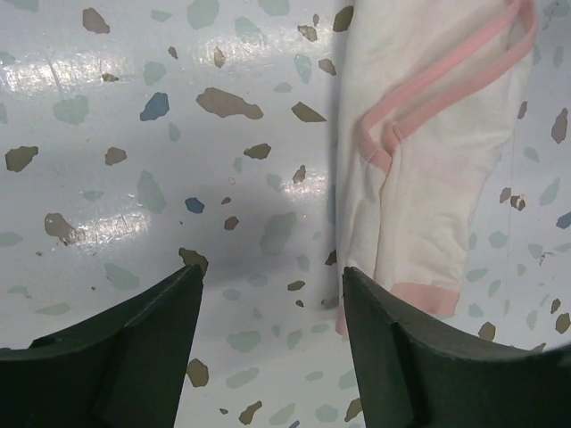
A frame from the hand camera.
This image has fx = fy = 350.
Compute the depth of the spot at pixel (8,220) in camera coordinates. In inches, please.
approx. 6.2 inches
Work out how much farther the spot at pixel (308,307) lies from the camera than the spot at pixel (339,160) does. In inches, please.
approx. 1.1 inches
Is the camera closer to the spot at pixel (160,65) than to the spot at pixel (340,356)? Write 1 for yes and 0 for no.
1
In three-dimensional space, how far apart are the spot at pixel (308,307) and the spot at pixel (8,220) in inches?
approx. 6.2 inches
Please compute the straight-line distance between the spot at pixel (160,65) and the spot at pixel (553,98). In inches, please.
approx. 8.8 inches
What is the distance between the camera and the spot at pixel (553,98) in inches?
approx. 8.2 inches
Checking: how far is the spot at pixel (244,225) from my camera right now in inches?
approx. 7.2 inches
